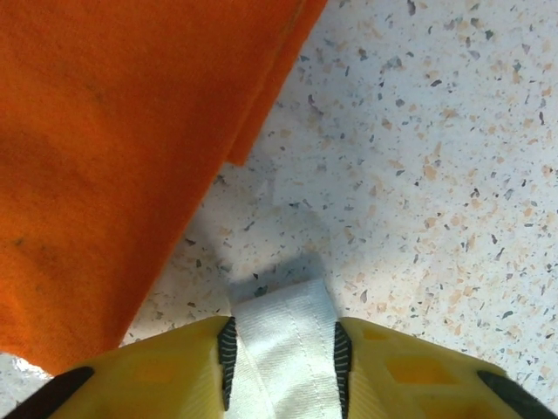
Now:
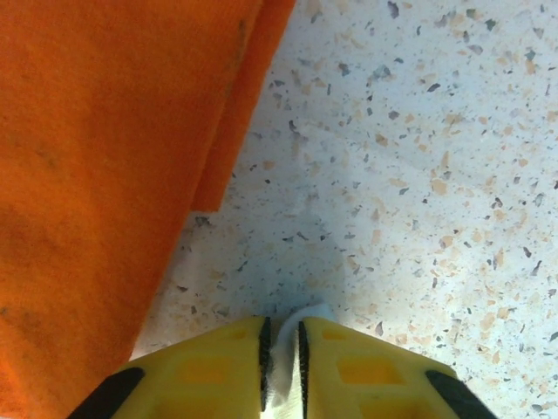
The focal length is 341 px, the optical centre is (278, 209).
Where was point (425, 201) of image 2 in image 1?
[416, 183]
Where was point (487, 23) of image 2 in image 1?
[487, 33]
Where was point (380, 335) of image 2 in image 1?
[364, 302]
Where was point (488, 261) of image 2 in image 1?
[462, 244]
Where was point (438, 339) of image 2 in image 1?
[413, 309]
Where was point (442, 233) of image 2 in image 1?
[427, 214]
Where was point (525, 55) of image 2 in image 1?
[513, 66]
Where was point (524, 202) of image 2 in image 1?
[497, 195]
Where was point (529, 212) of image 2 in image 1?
[500, 204]
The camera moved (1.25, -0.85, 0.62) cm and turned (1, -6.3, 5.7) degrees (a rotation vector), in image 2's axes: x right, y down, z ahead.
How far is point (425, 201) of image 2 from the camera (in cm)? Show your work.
Match in image 1: (416, 183)
Lens distortion: small
With the camera's turn undone = (416, 183) rotated by (-1, 6.3, -5.7) degrees = (458, 172)
Disparity in x = 458 - 425 = 33 px
Pixels from centre = 458 - 278 = 180 px
Depth = (focal length × move right - pixels from centre × move ahead) / disparity = (341 × 1.25 - 180 × 0.62) / 33 = (426.25 - 111.6) / 33 = 314.65 / 33 = 9.5 cm
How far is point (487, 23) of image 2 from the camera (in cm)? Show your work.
Match in image 1: (487, 33)
Lens distortion: small
With the camera's turn undone = (487, 33) rotated by (-1, 6.3, -5.7) degrees = (520, 5)
Disparity in x = 520 - 487 = 33 px
Pixels from centre = 520 - 278 = 242 px
Depth = (focal length × move right - pixels from centre × move ahead) / disparity = (341 × 1.25 - 242 × 0.62) / 33 = (426.25 - 150.04) / 33 = 276.21 / 33 = 8.4 cm
